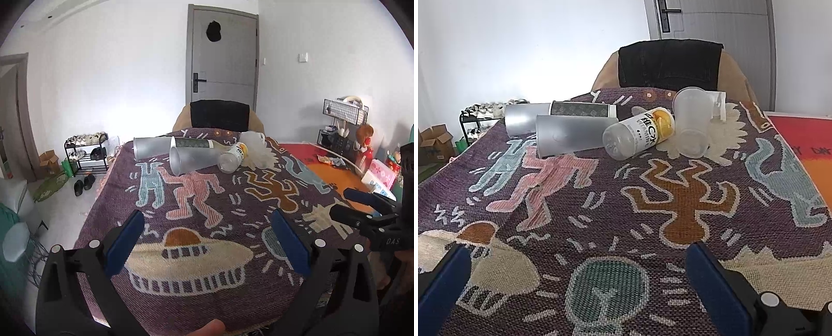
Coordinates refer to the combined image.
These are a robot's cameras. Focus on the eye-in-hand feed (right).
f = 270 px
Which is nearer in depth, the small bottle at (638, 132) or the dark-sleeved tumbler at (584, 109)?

small bottle

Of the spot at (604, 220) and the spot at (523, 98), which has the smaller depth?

spot at (604, 220)

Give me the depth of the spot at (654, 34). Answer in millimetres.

1673

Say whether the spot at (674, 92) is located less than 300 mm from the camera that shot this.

no

